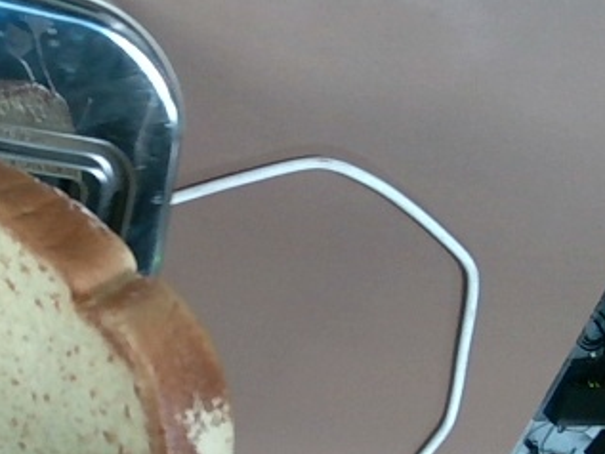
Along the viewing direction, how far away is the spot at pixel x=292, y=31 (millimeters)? Around 435 millimeters.
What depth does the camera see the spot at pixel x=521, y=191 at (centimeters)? 53.8 centimeters or so.
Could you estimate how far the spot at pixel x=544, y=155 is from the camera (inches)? Roughly 21.0 inches.
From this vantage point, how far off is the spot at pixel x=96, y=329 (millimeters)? The camera is 126 millimeters from the spot at pixel x=96, y=329.
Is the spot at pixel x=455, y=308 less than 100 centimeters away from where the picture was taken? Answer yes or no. Yes.
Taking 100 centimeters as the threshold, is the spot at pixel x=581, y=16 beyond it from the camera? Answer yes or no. No.
